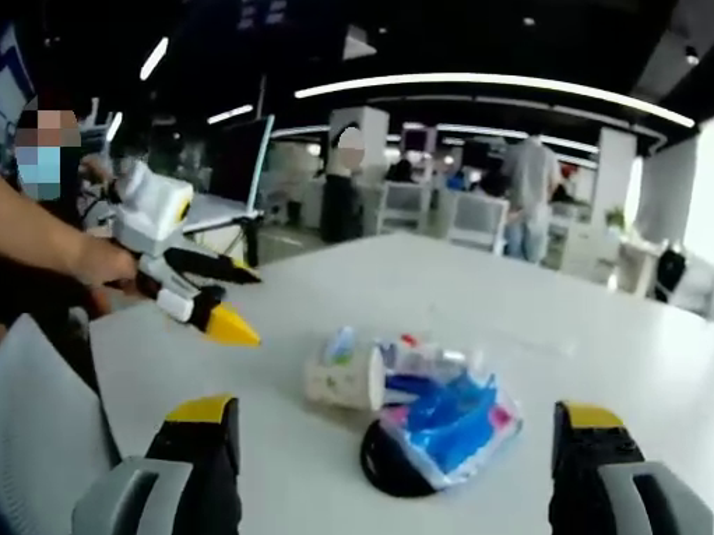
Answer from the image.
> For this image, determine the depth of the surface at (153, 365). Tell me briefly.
The surface at (153, 365) appears at a camera distance of 350 mm.
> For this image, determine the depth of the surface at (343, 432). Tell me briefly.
The surface at (343, 432) appears at a camera distance of 291 mm.
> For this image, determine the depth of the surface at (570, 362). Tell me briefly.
The surface at (570, 362) appears at a camera distance of 394 mm.
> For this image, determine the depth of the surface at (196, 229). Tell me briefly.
The surface at (196, 229) appears at a camera distance of 592 mm.
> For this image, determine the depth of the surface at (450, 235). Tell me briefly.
The surface at (450, 235) appears at a camera distance of 2333 mm.
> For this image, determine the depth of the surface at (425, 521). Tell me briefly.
The surface at (425, 521) appears at a camera distance of 183 mm.
